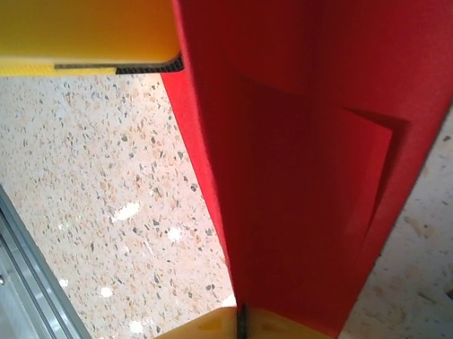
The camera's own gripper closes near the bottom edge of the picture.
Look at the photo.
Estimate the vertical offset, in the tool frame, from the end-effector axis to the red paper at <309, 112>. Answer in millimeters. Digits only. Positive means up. 53
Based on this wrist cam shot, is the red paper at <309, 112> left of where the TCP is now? No
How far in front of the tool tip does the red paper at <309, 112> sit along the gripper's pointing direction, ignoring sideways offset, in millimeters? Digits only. 16
